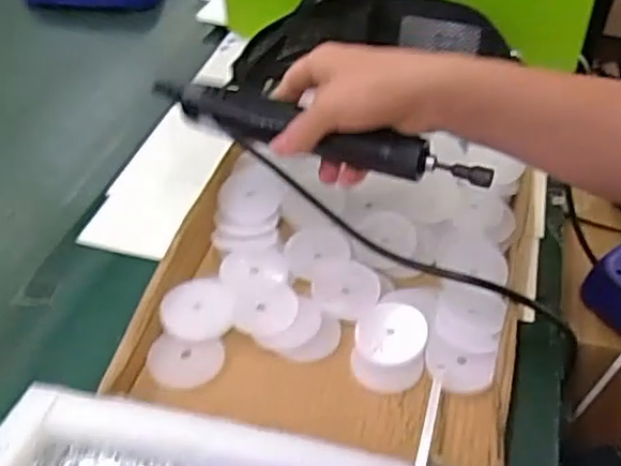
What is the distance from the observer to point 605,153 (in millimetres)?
459

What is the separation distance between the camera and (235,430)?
410 mm

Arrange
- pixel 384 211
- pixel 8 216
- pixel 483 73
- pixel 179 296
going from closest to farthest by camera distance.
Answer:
pixel 483 73, pixel 179 296, pixel 384 211, pixel 8 216

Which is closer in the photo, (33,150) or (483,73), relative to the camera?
(483,73)

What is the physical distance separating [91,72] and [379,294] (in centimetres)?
52.6

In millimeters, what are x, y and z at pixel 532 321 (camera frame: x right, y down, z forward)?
(167, 67, 513)

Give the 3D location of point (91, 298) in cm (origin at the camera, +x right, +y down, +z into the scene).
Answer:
(-16.8, 5.1, 56.6)

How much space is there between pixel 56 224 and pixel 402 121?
21.02 inches

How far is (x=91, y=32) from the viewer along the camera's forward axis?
88.8cm

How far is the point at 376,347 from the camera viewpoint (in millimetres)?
491

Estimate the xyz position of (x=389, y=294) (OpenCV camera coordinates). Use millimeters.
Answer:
(59, 46, 524)

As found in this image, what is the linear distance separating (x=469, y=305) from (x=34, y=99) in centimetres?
61.2

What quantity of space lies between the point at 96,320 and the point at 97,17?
0.477m

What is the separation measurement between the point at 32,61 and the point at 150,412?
0.597 metres

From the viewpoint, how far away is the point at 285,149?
1.724 ft

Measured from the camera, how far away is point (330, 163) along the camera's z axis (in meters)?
0.536

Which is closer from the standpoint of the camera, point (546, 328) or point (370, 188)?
point (546, 328)

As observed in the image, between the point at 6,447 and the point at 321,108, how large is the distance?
284 mm

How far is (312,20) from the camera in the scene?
696 millimetres

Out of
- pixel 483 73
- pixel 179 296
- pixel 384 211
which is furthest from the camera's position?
pixel 384 211

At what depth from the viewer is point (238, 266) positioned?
542mm

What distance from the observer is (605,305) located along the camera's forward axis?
655 mm

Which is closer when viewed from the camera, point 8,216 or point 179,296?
point 179,296
